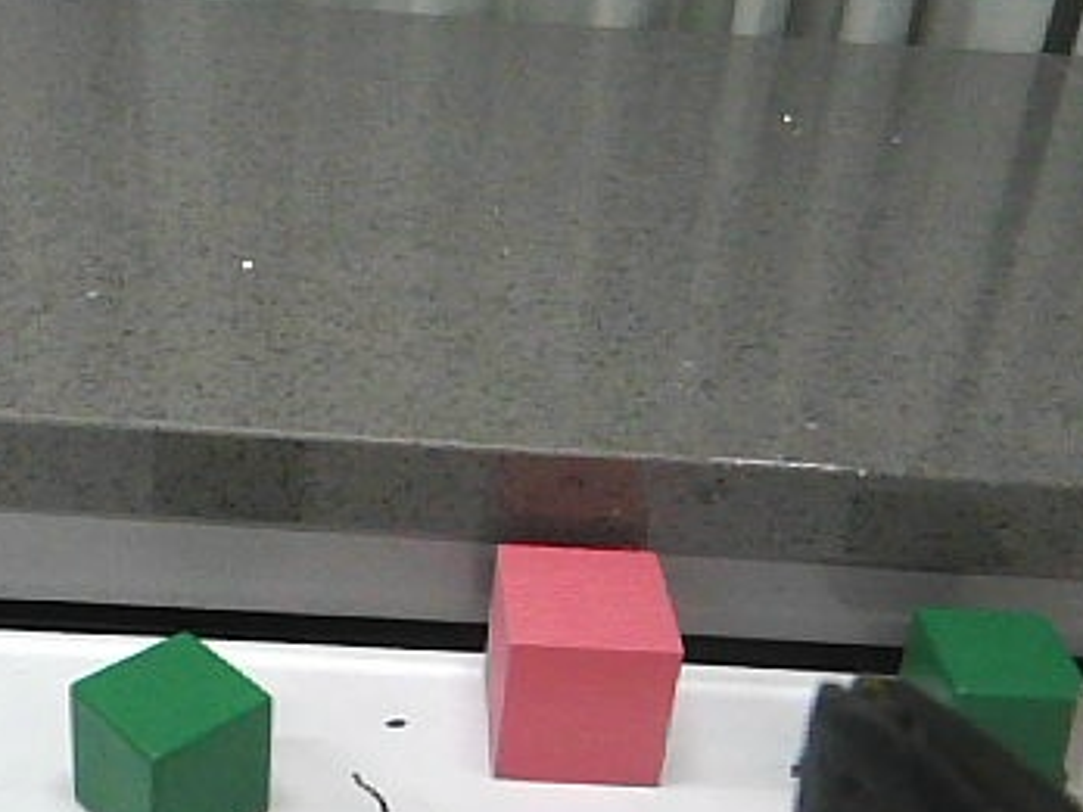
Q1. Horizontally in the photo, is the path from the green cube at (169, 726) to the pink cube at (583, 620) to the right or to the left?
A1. right

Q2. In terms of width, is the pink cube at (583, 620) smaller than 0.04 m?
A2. no

